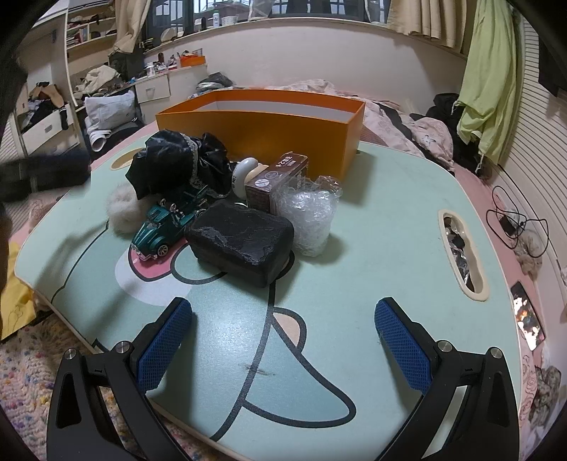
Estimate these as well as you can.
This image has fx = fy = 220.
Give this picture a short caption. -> Assorted items on a pale green table
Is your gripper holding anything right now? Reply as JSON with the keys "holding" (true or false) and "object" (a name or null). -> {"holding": false, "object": null}
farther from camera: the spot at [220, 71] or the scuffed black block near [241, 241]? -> spot at [220, 71]
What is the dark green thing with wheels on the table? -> A toy car
